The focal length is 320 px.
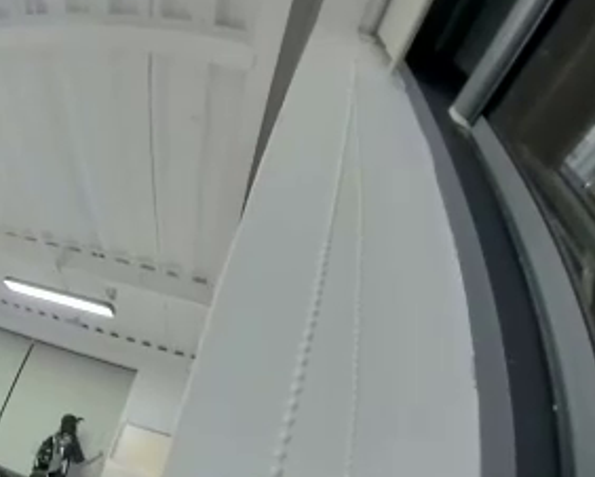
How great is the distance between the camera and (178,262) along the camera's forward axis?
234.2 cm

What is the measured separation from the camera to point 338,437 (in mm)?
174

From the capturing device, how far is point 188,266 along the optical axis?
2374mm

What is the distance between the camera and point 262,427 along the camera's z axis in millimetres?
163

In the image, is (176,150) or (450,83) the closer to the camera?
(450,83)

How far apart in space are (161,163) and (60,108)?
0.648 metres

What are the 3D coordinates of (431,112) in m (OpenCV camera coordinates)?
(0.217, -0.211, 0.522)

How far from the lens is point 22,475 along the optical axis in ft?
6.688

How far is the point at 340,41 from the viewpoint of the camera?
0.831 meters

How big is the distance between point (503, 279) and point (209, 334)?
0.273 metres

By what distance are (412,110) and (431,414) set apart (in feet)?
1.780

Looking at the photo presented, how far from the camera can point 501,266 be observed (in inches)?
11.74

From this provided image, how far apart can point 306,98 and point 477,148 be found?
257mm

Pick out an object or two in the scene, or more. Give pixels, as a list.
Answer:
- bead chain [306,338]

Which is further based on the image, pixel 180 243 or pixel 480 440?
pixel 180 243

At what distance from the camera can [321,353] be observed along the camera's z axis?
0.690 ft

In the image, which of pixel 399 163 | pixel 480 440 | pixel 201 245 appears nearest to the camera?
pixel 480 440

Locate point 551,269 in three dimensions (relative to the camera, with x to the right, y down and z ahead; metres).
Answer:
(0.236, 0.014, 0.263)
